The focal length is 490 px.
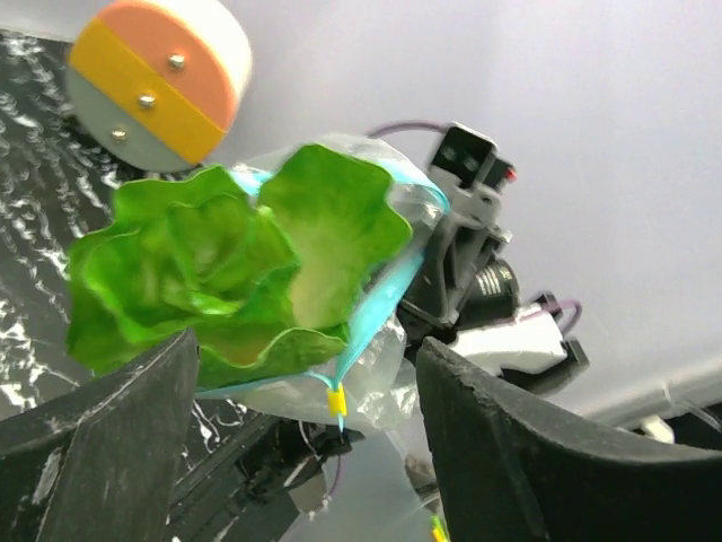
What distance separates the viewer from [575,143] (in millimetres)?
745

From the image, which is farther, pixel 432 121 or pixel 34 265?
pixel 432 121

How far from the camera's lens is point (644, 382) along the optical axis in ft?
2.577

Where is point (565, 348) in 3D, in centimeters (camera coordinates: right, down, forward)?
(22.4, 8.6, 56.1)

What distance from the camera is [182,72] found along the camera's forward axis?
643 mm

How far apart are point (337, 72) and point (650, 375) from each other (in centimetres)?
69.6

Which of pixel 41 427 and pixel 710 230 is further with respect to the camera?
pixel 710 230

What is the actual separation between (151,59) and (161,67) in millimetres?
16

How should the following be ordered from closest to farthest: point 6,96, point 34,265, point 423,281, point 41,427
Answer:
1. point 41,427
2. point 423,281
3. point 34,265
4. point 6,96

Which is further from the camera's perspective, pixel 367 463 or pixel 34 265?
pixel 367 463

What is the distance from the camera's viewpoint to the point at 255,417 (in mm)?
697

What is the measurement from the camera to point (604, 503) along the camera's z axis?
0.053 m

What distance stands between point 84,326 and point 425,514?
875 mm

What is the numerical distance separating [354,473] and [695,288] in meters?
0.583

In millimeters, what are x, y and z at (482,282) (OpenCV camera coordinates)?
(98, 10, 411)

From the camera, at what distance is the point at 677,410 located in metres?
0.761

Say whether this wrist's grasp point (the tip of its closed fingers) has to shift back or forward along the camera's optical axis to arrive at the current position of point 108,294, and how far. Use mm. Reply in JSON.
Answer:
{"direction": "forward", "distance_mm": 41}

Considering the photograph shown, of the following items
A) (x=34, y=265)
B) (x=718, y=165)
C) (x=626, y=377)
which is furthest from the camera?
(x=626, y=377)

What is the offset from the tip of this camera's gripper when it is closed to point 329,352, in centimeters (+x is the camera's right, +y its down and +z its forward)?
(0.3, 1.6, 7.0)

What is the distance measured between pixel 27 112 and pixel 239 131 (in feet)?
1.225

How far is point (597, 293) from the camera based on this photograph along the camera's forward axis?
78.4cm

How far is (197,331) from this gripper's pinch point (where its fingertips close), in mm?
73

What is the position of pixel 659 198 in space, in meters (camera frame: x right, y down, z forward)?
(0.417, -0.102, 0.728)

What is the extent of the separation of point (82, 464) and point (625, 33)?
81.7 centimetres

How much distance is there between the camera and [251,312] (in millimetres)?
199

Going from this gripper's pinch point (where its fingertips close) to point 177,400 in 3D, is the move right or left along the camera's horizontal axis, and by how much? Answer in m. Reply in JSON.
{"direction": "left", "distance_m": 0.027}

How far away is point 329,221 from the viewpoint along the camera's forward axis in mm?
229
